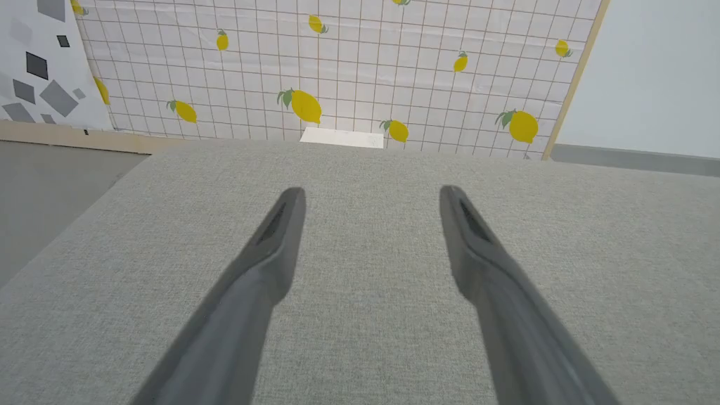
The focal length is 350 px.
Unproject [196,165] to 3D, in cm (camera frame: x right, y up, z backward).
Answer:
(-18.6, 4.3, -38.4)

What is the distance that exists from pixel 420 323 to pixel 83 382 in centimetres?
20.1

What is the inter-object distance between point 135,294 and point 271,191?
0.142 m

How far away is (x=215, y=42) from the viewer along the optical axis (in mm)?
802

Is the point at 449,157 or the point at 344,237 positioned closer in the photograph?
the point at 344,237

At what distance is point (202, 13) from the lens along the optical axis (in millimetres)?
759

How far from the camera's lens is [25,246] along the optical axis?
0.738 m

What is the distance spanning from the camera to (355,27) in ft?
2.519

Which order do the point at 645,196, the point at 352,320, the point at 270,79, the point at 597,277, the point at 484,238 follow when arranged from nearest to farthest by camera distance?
1. the point at 484,238
2. the point at 352,320
3. the point at 597,277
4. the point at 645,196
5. the point at 270,79

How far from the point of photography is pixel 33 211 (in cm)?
82.0

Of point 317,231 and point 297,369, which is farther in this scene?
point 317,231

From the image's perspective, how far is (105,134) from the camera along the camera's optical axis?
98.2 centimetres

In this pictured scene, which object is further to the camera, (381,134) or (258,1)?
(381,134)

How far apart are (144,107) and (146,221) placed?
789 millimetres

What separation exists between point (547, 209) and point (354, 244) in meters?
0.200

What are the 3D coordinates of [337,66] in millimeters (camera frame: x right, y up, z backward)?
(-56, 341, -824)

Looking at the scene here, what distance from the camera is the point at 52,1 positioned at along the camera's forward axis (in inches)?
29.40

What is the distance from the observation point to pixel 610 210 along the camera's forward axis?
345 millimetres

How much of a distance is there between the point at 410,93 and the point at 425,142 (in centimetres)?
14.5

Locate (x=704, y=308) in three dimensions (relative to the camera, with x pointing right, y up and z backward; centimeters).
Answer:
(25.5, -7.9, -24.9)

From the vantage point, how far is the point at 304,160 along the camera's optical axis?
1.292ft

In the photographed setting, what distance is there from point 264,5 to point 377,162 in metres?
0.586

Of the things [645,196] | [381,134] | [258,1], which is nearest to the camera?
[645,196]
